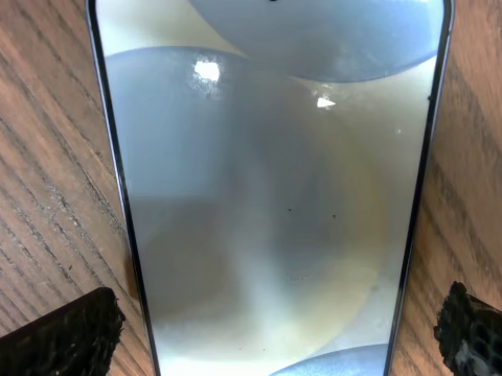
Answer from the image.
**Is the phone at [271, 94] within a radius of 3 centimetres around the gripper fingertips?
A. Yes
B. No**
B

